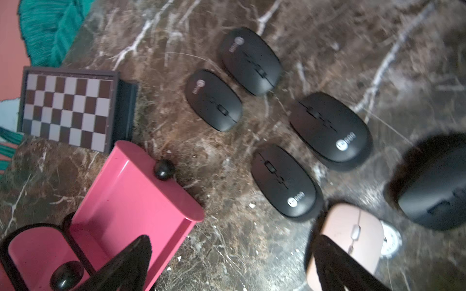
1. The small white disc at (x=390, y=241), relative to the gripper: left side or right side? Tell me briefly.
Right, no doubt.
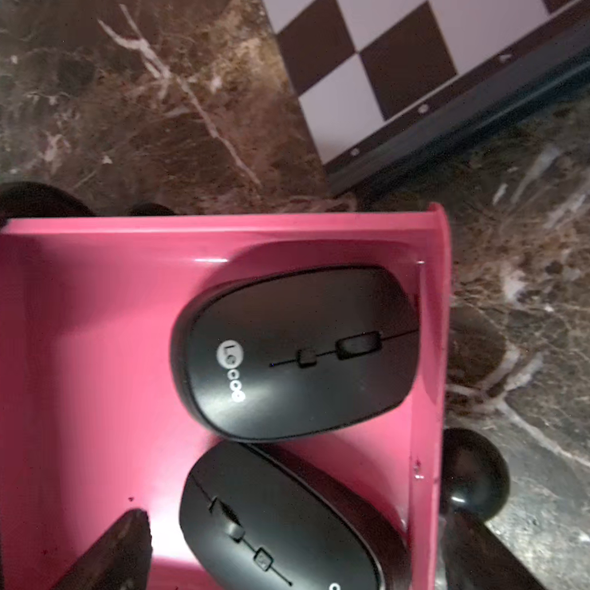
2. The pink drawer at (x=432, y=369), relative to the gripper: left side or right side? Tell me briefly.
Right, no doubt.
